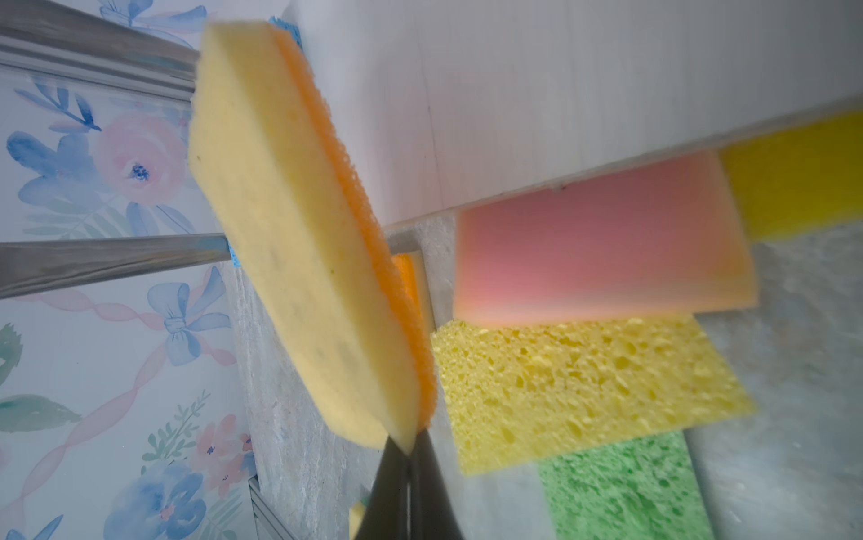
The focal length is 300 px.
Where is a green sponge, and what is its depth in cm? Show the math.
Location: (621, 490)
Edge pixels: (551, 516), (696, 483)
Apparent span = sqrt((696 - 551)^2 + (516 - 483)^2) = 149 px
True span ≈ 7.4 cm
Distance = focal length * true span / apparent span = 300 * 7.4 / 149 = 14.9 cm
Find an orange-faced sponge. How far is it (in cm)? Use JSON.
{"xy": [274, 173], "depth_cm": 6.9}
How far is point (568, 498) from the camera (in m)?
0.160
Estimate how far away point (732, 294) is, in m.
0.085
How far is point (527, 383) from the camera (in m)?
0.144
